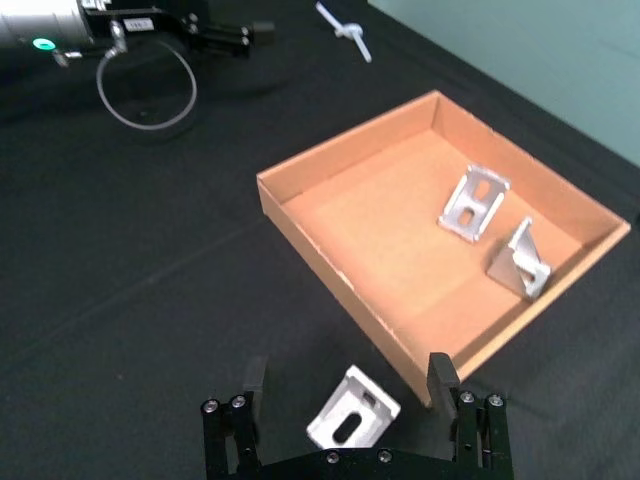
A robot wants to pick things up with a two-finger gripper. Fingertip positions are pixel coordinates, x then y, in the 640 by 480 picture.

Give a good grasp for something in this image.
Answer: [[438, 182], [512, 227]]

